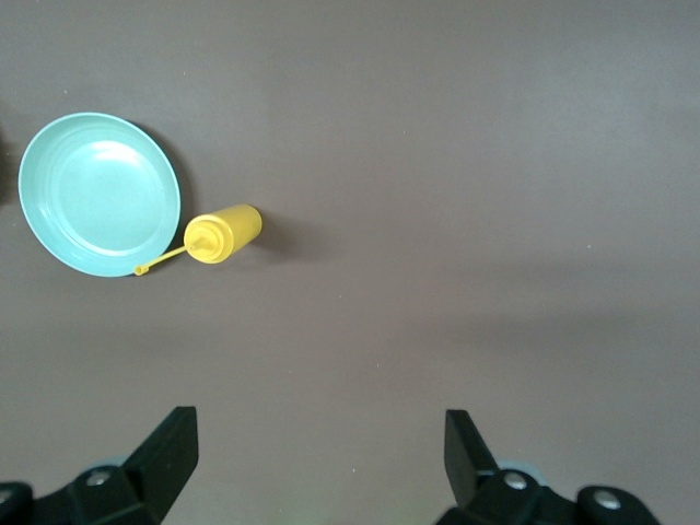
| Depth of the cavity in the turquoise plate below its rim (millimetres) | 20 mm |
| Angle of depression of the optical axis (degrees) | 77 degrees |
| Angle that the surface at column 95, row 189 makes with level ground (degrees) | 2 degrees |
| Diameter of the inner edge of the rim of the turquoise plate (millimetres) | 183 mm |
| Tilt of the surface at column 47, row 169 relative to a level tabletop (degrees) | 27 degrees |
